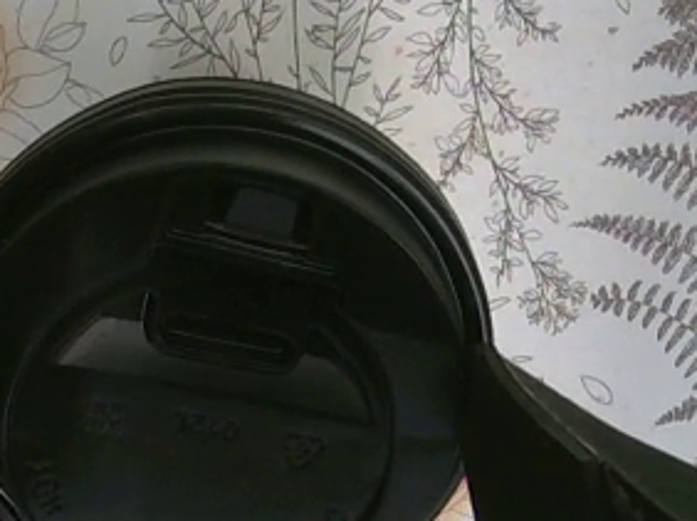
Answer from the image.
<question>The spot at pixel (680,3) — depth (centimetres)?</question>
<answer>Maybe 25.5 centimetres.</answer>
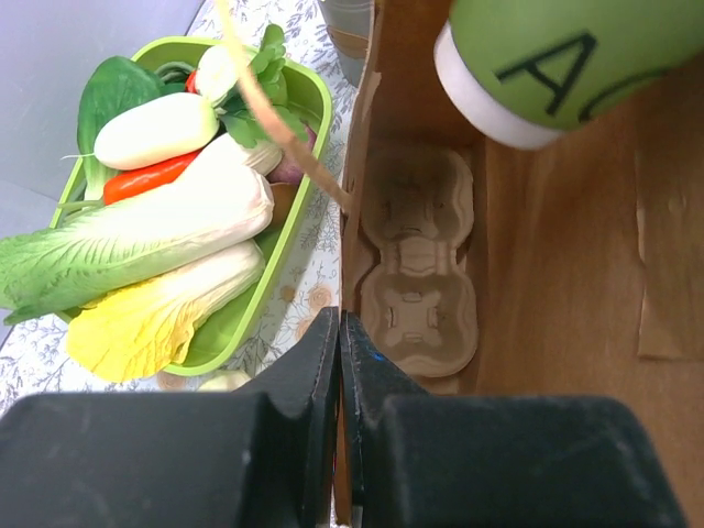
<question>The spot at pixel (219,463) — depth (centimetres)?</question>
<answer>Maybe 3.0 centimetres.</answer>
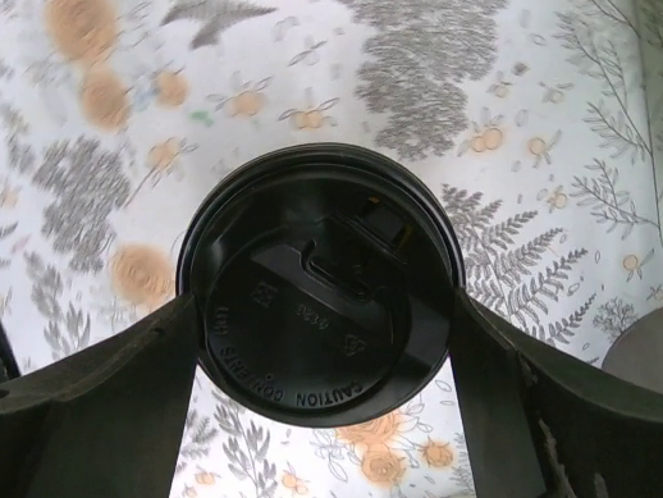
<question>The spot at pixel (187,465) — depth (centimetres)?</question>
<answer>Maybe 36.4 centimetres.</answer>
